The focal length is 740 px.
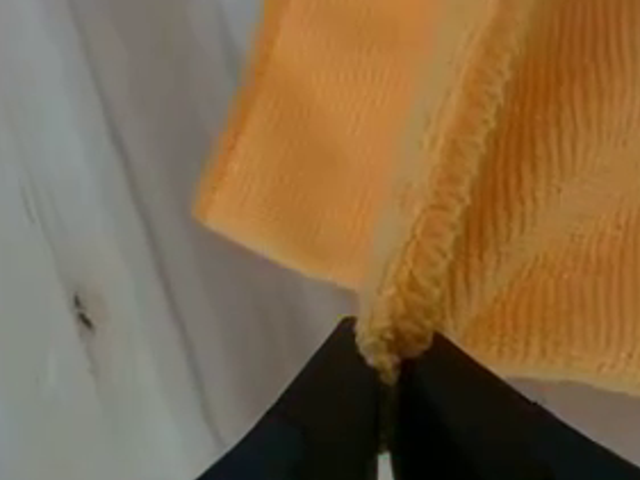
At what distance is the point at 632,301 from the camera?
13.7 centimetres

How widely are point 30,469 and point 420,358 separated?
13.9 cm

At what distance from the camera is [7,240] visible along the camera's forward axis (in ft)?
0.633

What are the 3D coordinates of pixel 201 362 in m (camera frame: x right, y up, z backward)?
(-0.029, -0.030, -0.181)

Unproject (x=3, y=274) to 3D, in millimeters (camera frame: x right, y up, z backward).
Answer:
(-84, -9, -193)

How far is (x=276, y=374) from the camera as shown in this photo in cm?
17.8

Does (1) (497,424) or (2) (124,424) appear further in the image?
(2) (124,424)

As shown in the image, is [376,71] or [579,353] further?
[376,71]

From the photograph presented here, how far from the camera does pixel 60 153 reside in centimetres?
19.1

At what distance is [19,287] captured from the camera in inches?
7.55

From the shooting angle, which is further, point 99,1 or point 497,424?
point 99,1

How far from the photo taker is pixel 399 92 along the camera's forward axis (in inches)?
6.60

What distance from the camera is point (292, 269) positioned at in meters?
0.177

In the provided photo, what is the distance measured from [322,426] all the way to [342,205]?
102 mm

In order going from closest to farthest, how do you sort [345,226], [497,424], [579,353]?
[497,424] → [579,353] → [345,226]

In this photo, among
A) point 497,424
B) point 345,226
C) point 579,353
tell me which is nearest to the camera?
point 497,424

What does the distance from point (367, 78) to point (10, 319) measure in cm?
11.1

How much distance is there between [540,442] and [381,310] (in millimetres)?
36

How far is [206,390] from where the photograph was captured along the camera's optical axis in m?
0.181

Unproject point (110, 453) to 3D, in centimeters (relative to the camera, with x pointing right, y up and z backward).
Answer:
(-5.3, -5.4, -18.5)

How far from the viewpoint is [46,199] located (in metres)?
0.191

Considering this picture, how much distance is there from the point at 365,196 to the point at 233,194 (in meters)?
0.032

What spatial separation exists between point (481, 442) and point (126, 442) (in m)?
0.136
